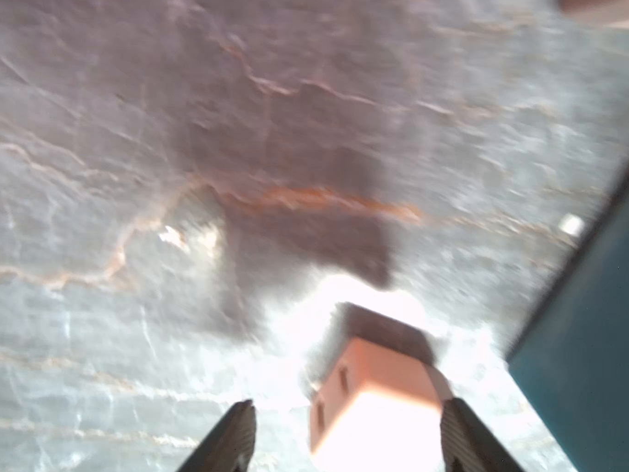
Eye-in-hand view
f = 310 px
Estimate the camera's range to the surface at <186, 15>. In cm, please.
8.2
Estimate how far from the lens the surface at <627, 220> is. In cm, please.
9.7
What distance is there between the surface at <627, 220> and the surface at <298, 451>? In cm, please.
15.9
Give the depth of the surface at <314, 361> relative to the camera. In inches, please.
4.9
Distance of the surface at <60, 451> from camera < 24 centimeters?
yes
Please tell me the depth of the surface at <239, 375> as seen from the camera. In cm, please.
12.5
